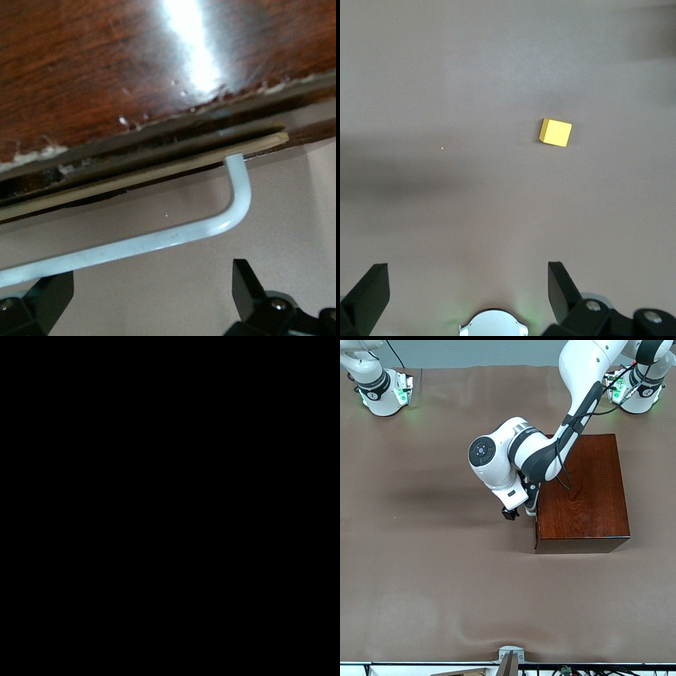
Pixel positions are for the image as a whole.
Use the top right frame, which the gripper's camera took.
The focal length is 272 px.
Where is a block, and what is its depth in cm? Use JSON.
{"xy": [555, 132], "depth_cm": 57.1}
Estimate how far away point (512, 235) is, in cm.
68.1
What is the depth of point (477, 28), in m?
0.556
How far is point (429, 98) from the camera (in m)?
0.591
